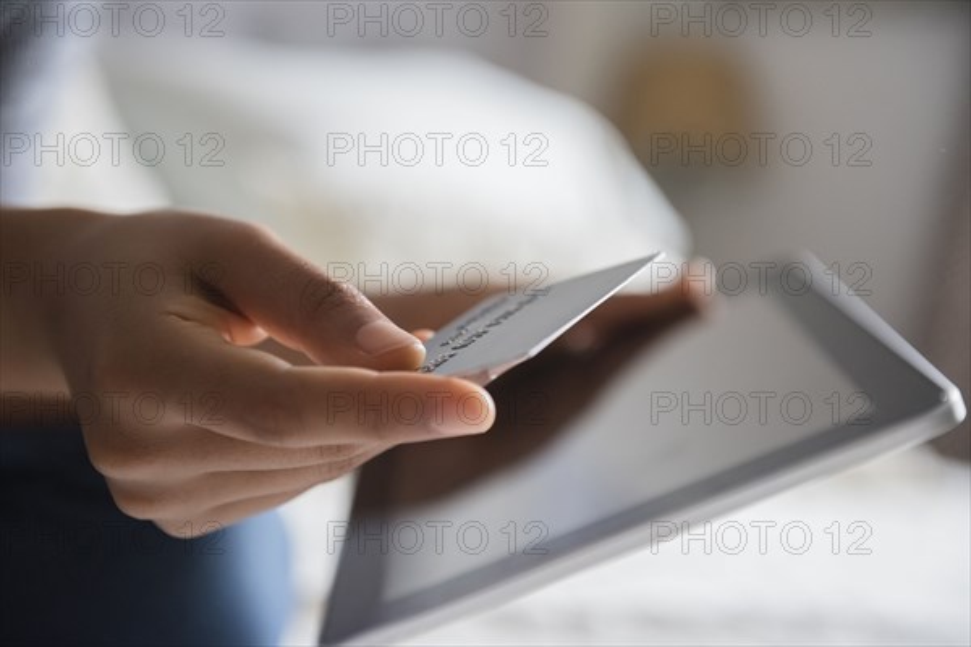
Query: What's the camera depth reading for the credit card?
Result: Around 0.358 m.
